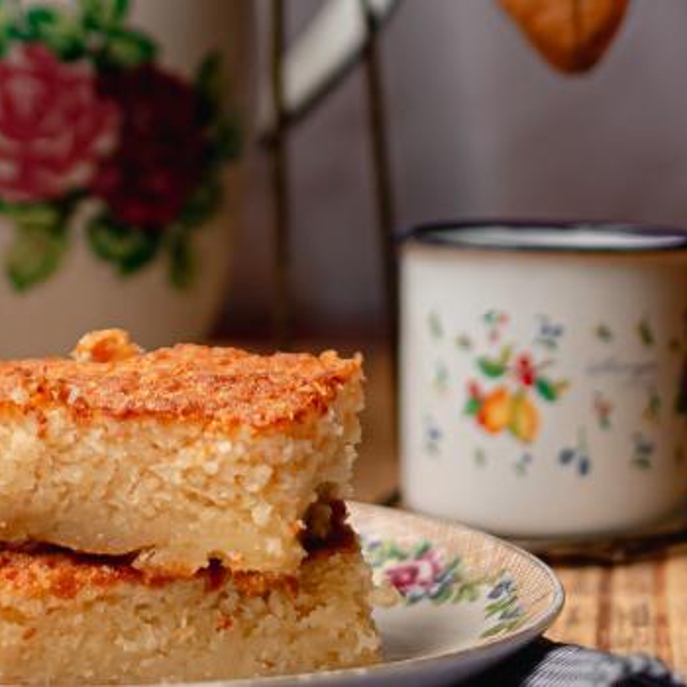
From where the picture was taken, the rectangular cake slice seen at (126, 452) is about 53.0 cm away.
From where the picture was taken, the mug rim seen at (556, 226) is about 73.0 cm away.
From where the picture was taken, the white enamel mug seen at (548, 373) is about 68.1 cm away.
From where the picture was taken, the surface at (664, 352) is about 68.8 cm away.
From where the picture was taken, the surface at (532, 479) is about 68.1 cm away.
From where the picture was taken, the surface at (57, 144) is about 73.2 cm away.
